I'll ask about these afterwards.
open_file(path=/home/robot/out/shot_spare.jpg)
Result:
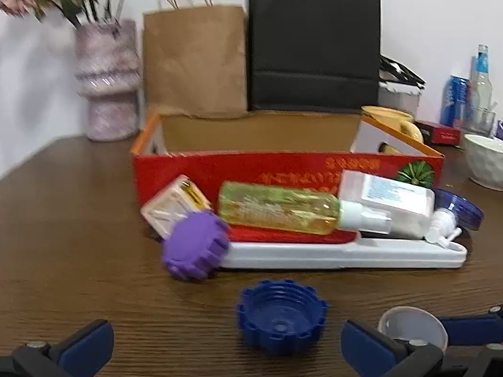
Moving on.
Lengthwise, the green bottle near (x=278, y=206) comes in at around 5.1 inches.
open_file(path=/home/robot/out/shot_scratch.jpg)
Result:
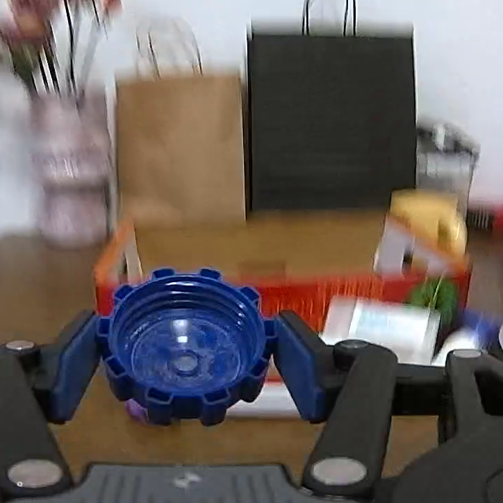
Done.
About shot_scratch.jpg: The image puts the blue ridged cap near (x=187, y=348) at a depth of 5.7 inches.
